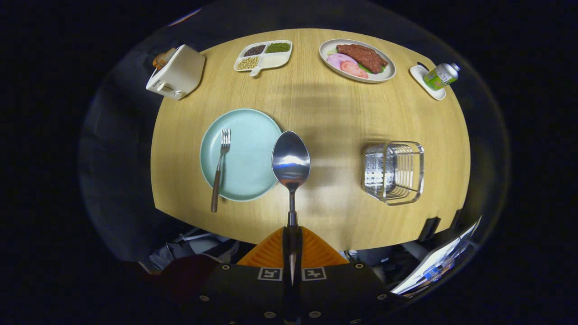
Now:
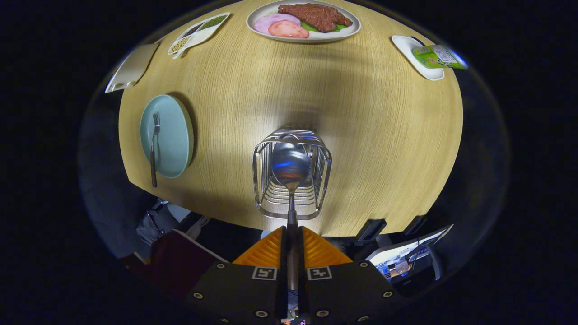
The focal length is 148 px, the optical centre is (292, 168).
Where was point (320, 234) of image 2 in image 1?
[394, 244]
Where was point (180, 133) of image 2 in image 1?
[264, 152]
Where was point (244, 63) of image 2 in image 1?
[328, 96]
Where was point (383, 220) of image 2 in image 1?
[436, 218]
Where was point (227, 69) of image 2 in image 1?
[314, 99]
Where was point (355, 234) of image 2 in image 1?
[418, 238]
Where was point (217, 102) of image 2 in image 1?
[310, 125]
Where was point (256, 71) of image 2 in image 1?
[341, 104]
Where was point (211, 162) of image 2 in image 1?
hidden
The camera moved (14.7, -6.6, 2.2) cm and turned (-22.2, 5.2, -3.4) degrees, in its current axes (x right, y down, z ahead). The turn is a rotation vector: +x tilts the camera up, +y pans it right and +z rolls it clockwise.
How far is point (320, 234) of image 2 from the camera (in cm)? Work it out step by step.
In image 1: (394, 244)
Lens distortion: too large to triangulate
Depth ≈ 31.5 cm
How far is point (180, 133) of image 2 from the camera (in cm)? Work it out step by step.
In image 1: (264, 152)
Lens distortion: too large to triangulate
Depth ≈ 22.3 cm
